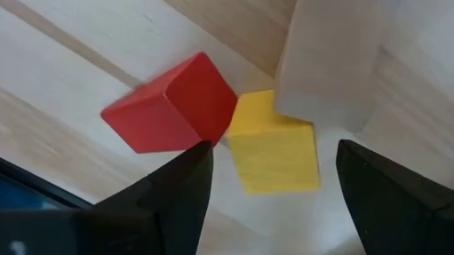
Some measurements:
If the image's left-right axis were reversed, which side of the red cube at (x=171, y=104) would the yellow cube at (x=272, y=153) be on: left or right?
Left.
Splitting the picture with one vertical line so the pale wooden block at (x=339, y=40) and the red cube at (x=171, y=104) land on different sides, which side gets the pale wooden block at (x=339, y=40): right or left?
Right.
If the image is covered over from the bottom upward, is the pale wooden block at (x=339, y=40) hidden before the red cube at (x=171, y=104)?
No.
